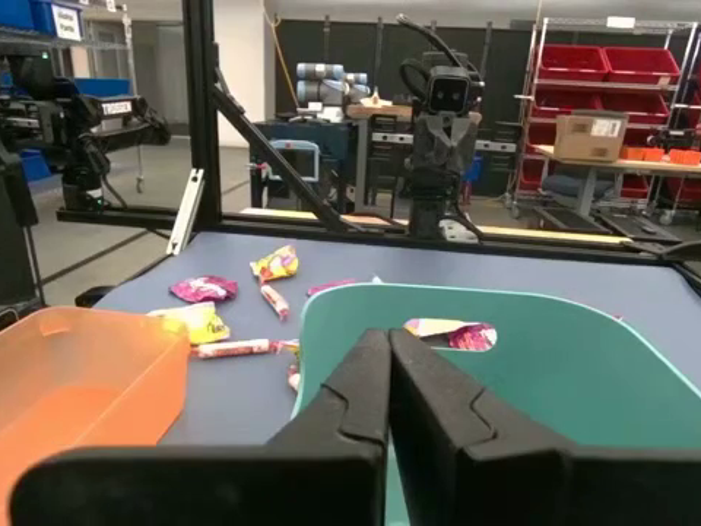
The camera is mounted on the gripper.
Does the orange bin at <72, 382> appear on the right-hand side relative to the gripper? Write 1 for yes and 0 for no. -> 0
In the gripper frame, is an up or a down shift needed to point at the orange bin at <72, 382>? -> Down.
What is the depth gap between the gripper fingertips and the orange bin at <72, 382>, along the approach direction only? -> Roughly 22.5 centimetres.
